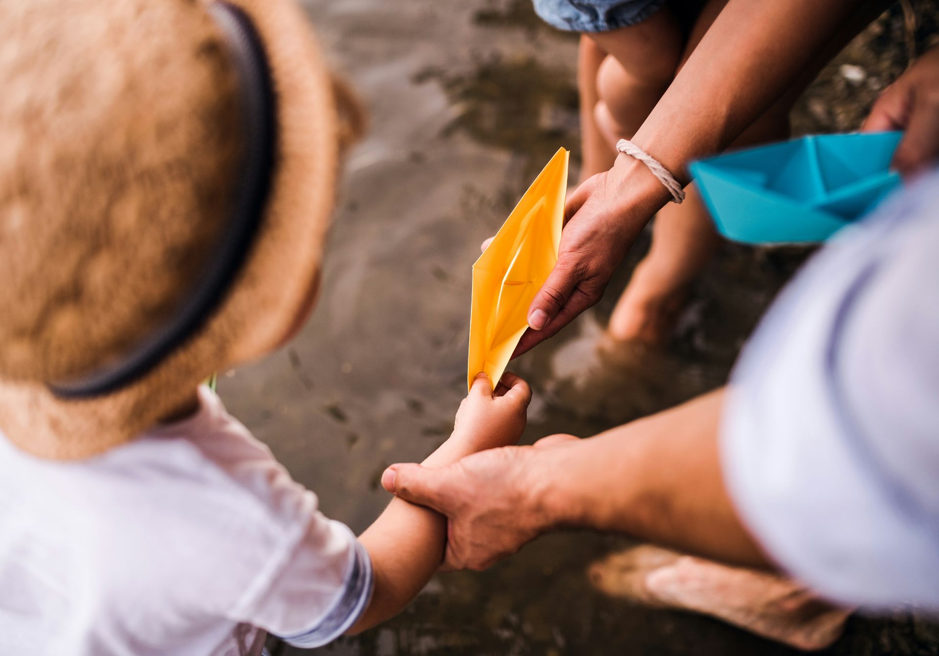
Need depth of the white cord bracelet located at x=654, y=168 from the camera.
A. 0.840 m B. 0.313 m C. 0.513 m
C.

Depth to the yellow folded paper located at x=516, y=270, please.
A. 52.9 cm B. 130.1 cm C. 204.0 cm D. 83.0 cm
A.

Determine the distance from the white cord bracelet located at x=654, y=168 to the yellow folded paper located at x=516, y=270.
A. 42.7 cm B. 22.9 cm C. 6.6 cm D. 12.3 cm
D.

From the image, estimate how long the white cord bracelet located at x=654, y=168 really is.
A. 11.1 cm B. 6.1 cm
B.

